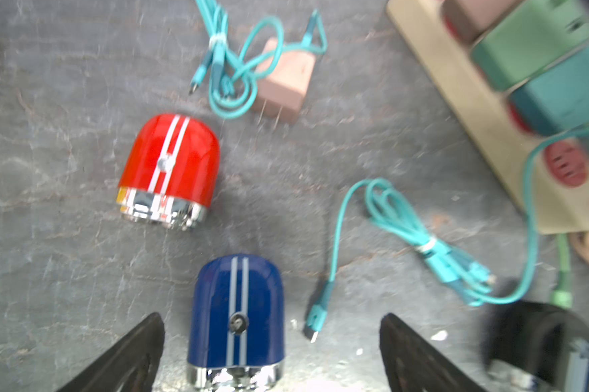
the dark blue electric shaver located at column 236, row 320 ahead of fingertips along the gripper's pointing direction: 0.020m
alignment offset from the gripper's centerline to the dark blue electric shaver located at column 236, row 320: 0.020m left, 0.027m down
